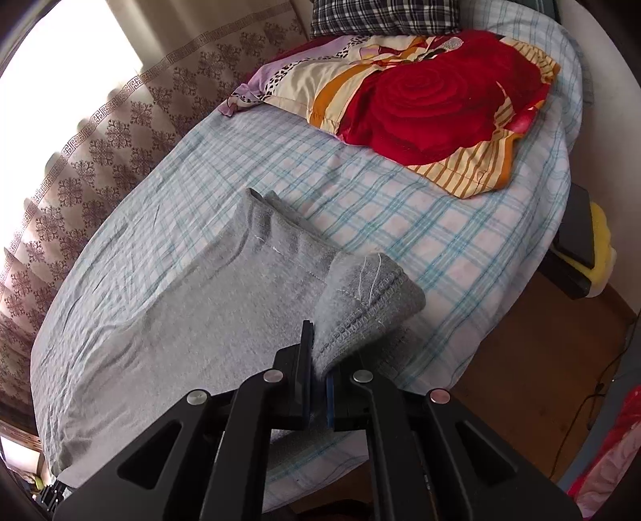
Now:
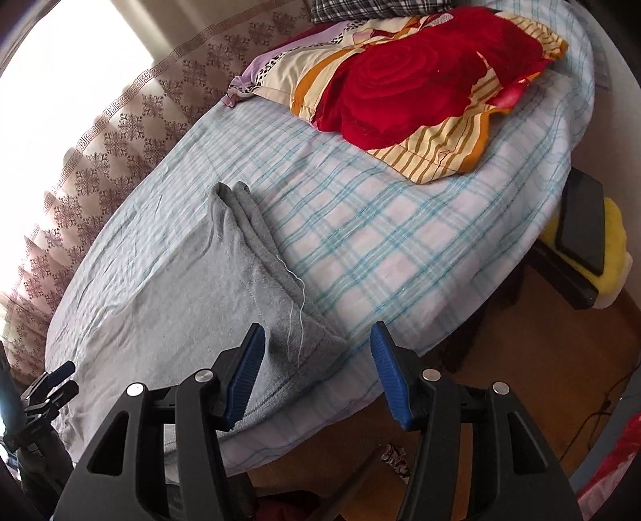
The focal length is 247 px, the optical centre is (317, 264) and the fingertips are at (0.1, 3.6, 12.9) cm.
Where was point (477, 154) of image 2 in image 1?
[506, 174]
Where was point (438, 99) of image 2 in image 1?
[473, 125]
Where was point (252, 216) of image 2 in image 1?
[299, 221]
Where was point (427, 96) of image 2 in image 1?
[464, 121]
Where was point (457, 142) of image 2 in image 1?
[489, 162]
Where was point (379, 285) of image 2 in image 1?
[453, 285]
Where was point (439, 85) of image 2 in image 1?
[473, 112]
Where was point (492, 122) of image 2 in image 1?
[513, 146]
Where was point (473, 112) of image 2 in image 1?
[498, 136]
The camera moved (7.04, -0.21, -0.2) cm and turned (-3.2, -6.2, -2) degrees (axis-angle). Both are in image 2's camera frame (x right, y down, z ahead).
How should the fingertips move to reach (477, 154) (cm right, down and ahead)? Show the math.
Same point in image 1: (506, 174)
Lens distortion: too large to triangulate
Depth ≈ 13.8 cm
Right of the camera ≈ 11.5 cm
Down from the camera ≈ -7.9 cm
Offset = (right, down, depth) - fingertips = (11.5, -7.9, 13.8) - (0.1, 3.6, 12.9) = (11.4, -11.5, 0.9) cm
Would the fingertips close on that exact spot? no
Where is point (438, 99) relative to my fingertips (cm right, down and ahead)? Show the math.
Same point in image 1: (473, 125)
Lens distortion: too large to triangulate
Depth ≈ 15.0 cm
Right of the camera ≈ 9.8 cm
Down from the camera ≈ -13.4 cm
Offset = (right, down, depth) - fingertips = (9.8, -13.4, 15.0) - (0.1, 3.6, 12.9) = (9.7, -17.0, 2.1) cm
Would the fingertips close on that exact spot? no
